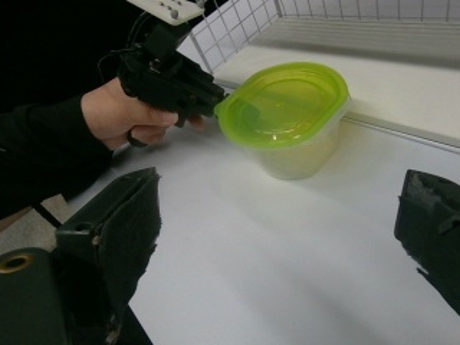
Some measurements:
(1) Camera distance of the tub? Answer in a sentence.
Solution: The z-distance from the camera to the tub is 25 cm.
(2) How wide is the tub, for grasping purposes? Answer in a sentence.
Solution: A gripper closing on the tub needs an opening of about 10 cm.
